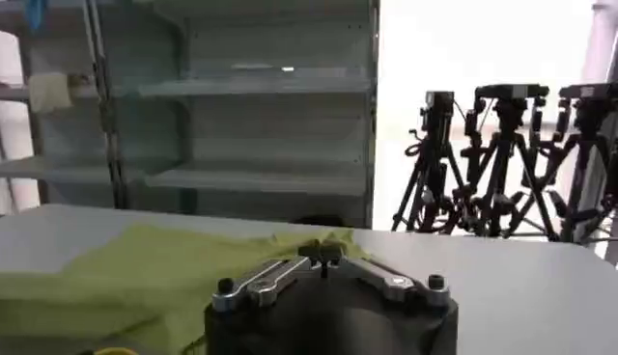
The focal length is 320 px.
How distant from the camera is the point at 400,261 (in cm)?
50.4

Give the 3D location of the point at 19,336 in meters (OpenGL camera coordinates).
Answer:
(-0.326, -0.169, -0.353)

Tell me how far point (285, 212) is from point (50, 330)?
1.21 meters

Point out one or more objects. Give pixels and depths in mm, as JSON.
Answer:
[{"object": "T-shirt", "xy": [117, 270], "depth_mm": 484}]

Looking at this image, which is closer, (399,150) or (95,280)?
(95,280)

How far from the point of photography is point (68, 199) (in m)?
1.81

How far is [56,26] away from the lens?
1540 mm

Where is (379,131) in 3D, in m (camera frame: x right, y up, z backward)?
(0.320, 0.248, -1.529)

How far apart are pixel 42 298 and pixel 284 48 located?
130.1 cm

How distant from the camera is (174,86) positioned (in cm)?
118.8

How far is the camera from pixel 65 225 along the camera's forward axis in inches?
25.97

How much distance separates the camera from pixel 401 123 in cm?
152.2

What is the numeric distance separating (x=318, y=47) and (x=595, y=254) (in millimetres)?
1234

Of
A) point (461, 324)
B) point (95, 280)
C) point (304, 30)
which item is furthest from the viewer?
point (304, 30)

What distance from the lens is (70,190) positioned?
179.1 cm

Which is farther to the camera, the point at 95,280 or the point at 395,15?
the point at 395,15

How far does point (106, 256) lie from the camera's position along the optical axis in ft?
1.73

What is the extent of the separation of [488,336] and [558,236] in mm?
1141
